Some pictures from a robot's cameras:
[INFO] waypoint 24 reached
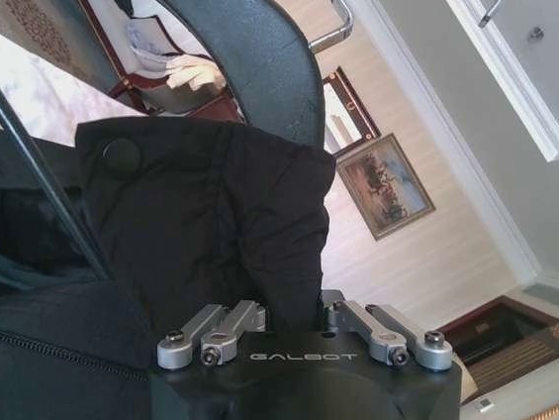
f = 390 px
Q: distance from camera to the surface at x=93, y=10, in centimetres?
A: 313 centimeters.
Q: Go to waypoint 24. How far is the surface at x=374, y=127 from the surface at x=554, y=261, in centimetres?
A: 186 centimeters.
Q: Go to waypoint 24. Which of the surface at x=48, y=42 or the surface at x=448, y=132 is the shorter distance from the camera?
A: The surface at x=48, y=42.
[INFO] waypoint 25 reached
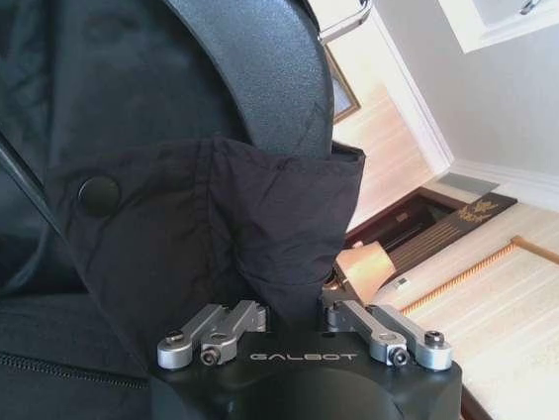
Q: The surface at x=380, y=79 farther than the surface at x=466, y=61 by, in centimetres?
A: 90 centimeters.
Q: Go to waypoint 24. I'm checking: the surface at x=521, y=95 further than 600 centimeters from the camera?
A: No.
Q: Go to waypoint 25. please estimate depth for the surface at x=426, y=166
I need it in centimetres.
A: 377 centimeters.
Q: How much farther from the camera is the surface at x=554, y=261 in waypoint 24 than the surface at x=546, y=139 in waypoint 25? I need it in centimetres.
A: 82 centimeters.
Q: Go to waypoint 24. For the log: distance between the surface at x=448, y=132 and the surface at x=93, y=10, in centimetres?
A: 326 centimeters.
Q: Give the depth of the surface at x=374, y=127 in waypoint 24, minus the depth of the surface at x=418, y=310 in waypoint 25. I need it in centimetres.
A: 136 centimeters.
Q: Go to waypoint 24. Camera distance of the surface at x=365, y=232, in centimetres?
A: 365 centimeters.
